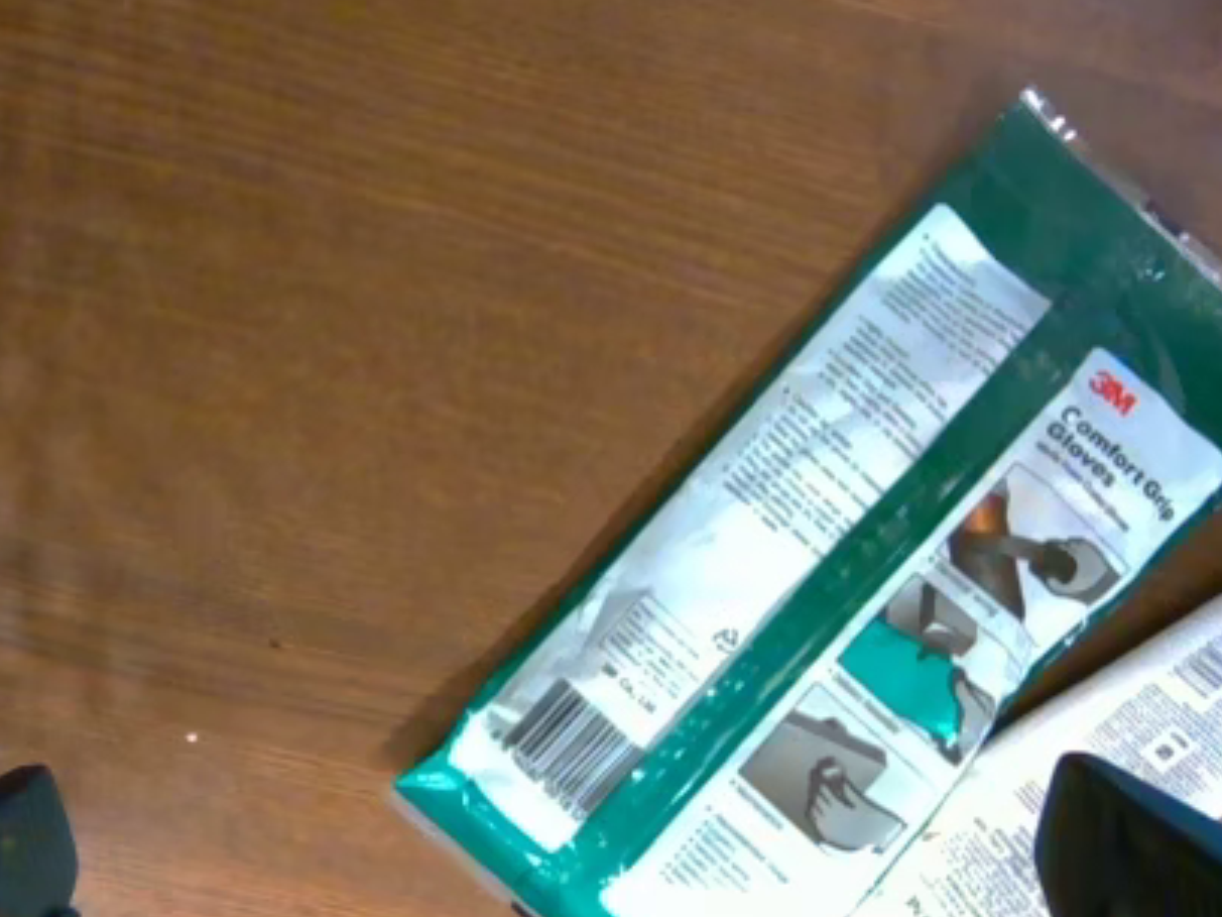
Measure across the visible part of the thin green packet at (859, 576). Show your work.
True size ≈ 12.4 cm
Edges: (715, 444), (998, 704)
Size in pixels = √((998 - 715)² + (704 - 444)²) = 384 px
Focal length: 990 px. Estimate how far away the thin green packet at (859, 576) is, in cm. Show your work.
Depth = focal length · true size / size in pixels = 990 · 12.4 / 384 = 32.0 cm
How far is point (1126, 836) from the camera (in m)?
0.08
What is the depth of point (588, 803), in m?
0.32
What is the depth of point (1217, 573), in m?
0.34
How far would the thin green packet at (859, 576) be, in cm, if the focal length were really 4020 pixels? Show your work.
Depth = focal length · true size / size in pixels = 4020 · 12.4 / 384 = 129.8 cm
